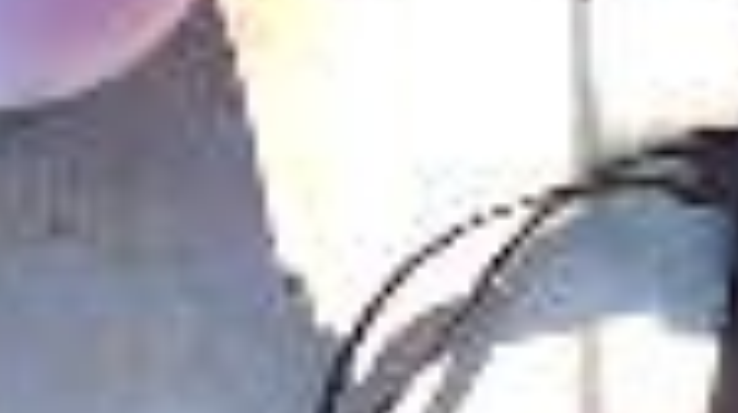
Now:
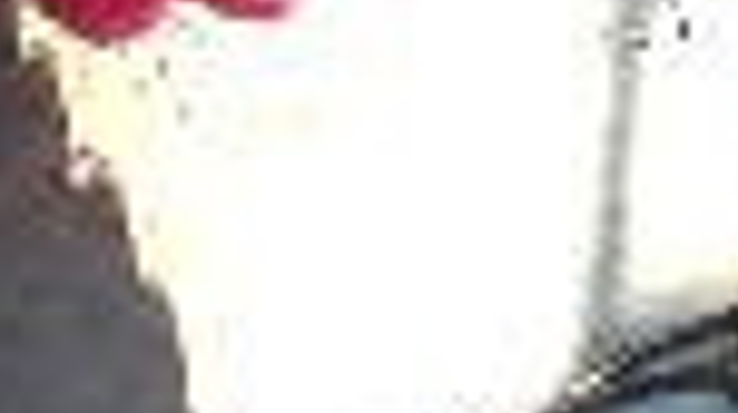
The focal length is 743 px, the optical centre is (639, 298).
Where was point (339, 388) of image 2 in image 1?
[437, 178]
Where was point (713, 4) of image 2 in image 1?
out of view
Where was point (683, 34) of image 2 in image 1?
out of view
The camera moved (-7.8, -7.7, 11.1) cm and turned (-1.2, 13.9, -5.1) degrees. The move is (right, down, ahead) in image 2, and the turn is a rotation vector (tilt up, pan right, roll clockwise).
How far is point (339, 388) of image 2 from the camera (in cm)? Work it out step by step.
In image 1: (437, 178)
Lens distortion: too large to triangulate
Estimated depth: about 13.5 cm
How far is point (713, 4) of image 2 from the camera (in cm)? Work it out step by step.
In image 1: out of view, so can't triangulate
Estimated depth: about 16.8 cm
